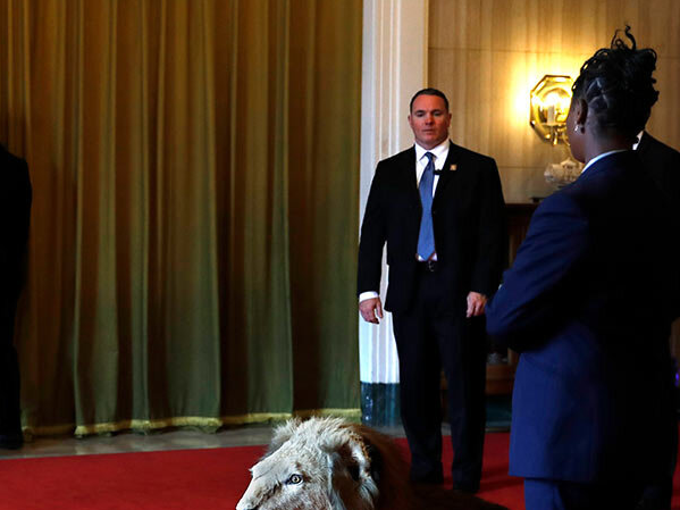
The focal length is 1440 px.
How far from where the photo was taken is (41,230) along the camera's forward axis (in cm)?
802

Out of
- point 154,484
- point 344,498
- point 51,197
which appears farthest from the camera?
point 51,197

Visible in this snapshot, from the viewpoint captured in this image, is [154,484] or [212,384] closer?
[154,484]

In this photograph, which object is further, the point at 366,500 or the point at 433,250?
the point at 433,250

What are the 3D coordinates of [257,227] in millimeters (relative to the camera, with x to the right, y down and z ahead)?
(-495, -161, 8567)

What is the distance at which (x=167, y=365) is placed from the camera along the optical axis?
8368 mm

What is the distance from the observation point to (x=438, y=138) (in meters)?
6.77

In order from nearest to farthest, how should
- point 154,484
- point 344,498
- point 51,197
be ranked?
point 344,498 < point 154,484 < point 51,197

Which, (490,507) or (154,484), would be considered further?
(154,484)

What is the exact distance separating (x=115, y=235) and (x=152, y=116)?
2.39 ft

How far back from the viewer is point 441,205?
22.0 feet

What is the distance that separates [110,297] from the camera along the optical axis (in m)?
8.15

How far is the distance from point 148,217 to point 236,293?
76 cm

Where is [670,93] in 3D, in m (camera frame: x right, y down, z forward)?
(2.12, -1.04, 9.57)

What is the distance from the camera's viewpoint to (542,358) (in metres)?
2.93

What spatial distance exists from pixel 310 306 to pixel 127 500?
8.77 feet

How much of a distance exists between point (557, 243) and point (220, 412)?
5774 millimetres

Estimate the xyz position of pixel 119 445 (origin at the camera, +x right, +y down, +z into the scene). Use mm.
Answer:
(-1204, 1044, 7804)

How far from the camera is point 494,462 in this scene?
750 cm

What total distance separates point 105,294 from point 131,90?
46.4 inches

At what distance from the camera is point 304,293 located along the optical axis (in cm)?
877

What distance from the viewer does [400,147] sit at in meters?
8.55

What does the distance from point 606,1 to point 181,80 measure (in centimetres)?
285
